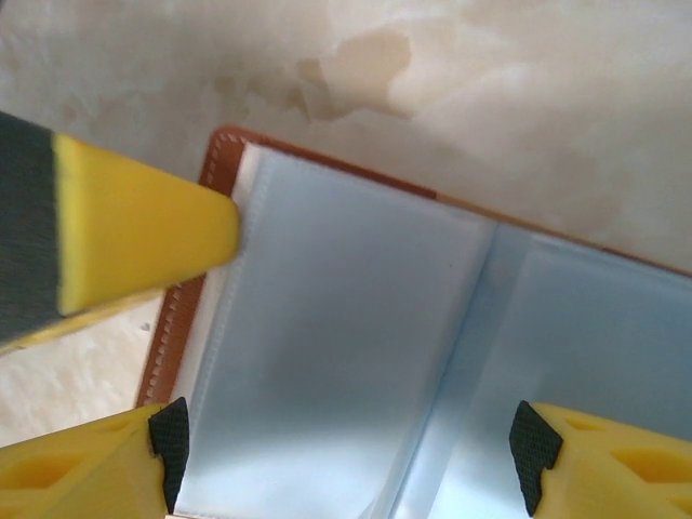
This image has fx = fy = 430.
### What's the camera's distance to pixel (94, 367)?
around 7.6 in

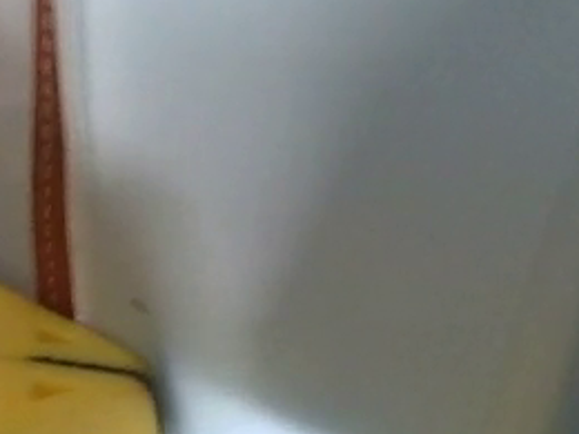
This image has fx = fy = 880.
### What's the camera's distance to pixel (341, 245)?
around 3.9 in

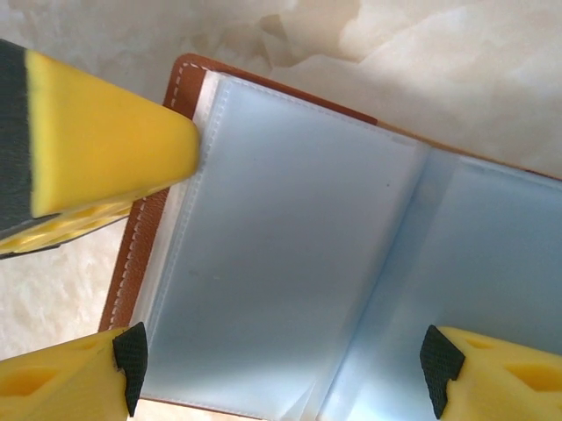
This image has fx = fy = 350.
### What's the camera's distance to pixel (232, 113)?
around 3.5 in

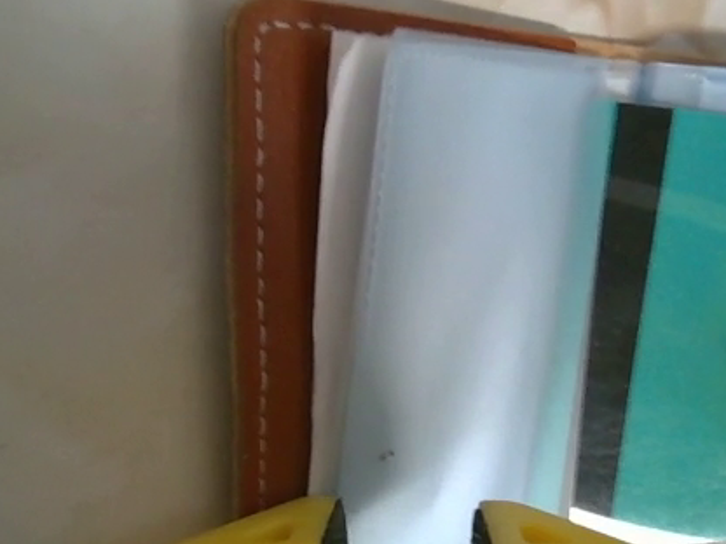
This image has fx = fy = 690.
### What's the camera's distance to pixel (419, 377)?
around 3.9 in

